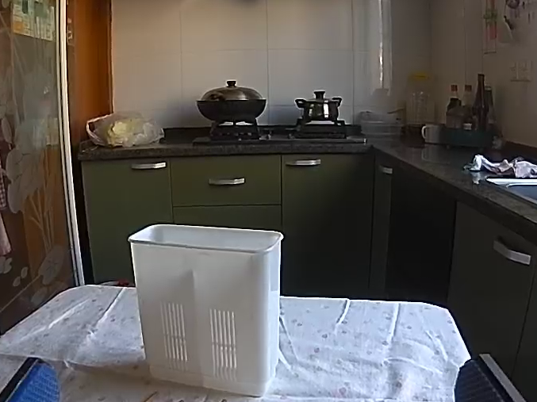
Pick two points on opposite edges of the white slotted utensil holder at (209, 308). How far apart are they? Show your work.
Real size ≈ 16.6 cm
Edges: (200, 387), (205, 227)
Size in the image = sqrt((205 - 200)^2 + (387 - 227)^2) = 160 px
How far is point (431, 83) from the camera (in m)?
2.389
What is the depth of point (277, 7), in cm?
237.9
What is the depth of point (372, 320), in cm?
63.2
